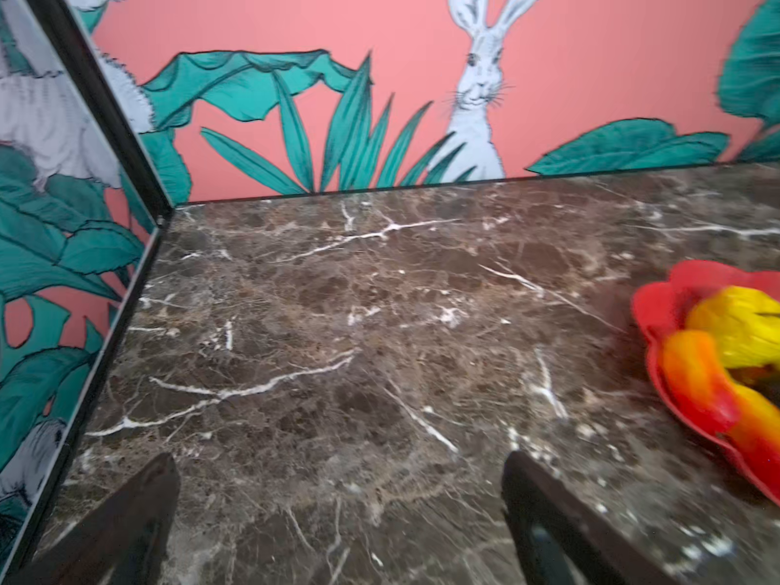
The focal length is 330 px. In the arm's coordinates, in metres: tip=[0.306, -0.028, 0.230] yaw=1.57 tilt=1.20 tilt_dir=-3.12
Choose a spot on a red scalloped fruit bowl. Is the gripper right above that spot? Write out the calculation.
Red scalloped fruit bowl: pixel (662, 302)
Going straight down, the gripper lands at: (355, 556)
Gap right in the image ≈ 0.333 m
Gap up in the image ≈ 0.191 m
Image right, in the arm's axes = (cos(yaw), sin(yaw)) = (cos(1.57), sin(1.57)) = (0.001, 1.000)
Image up, in the arm's axes = (-sin(yaw), cos(yaw)) = (-1.000, 0.001)
Move = gap right * image right + gap up * image up = 0.333 * (0.001, 1.000) + 0.191 * (-1.000, 0.001) = (-0.191, 0.333) m
Target = tip + move = (0.306, -0.028) + (-0.191, 0.333) = (0.115, 0.305) m
Distance to move = sqrt((-0.191)^2 + 0.333^2) = 0.384 m
Lined up (within 0.02 m)? 0.384 >= 0.02, so no
